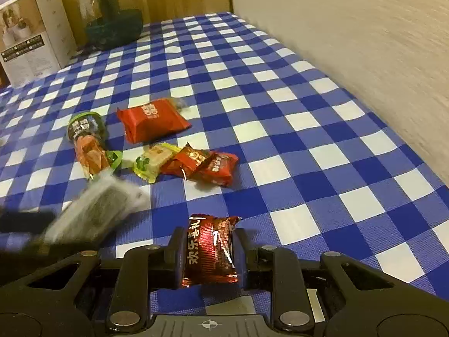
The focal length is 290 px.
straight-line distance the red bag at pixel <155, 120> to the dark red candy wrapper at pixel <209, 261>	18 cm.
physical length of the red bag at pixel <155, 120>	6 cm.
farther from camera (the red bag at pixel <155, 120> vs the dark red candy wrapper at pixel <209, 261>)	The red bag.
